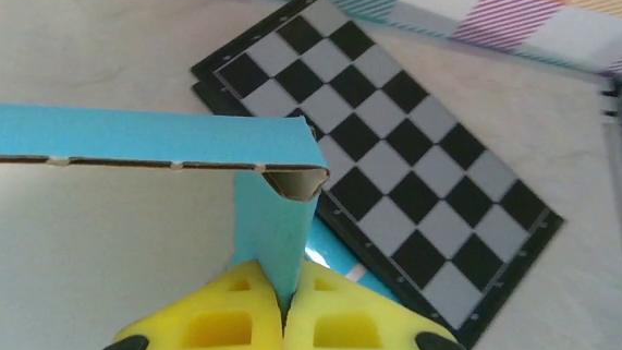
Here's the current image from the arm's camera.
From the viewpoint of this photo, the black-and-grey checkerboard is 416 millimetres away.
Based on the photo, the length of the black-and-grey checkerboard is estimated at 352 millimetres.
